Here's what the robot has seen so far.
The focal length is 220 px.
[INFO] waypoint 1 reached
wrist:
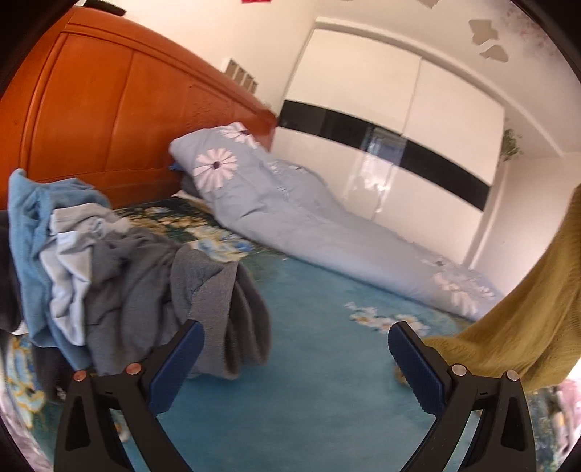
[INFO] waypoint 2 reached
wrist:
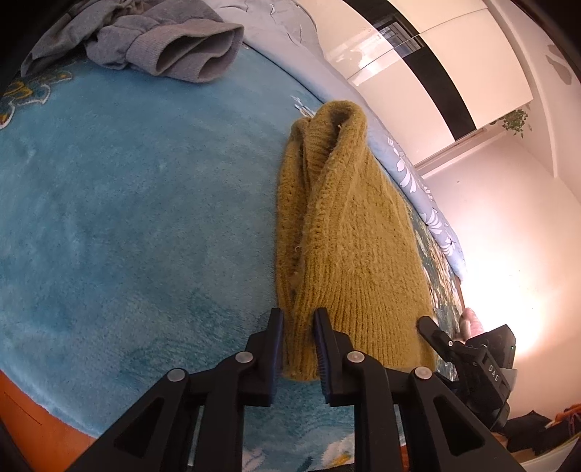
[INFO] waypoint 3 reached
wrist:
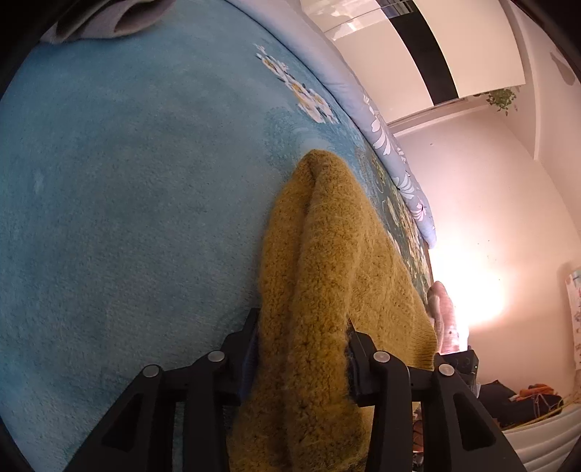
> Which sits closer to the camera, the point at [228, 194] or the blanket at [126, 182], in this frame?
blanket at [126, 182]
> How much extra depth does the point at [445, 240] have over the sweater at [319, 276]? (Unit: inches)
70
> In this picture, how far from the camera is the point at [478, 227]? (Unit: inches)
65
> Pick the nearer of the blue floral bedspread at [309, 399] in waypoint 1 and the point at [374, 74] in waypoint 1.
blue floral bedspread at [309, 399] in waypoint 1
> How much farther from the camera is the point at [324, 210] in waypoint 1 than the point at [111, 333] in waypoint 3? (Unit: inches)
39
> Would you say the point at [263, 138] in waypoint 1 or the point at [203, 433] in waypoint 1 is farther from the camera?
point at [263, 138] in waypoint 1
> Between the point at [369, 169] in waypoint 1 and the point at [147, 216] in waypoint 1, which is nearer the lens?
point at [147, 216] in waypoint 1
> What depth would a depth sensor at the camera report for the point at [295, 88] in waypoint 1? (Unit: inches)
58
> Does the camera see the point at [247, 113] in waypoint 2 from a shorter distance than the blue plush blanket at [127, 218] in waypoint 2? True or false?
false
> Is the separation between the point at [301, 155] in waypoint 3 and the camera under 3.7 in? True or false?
false
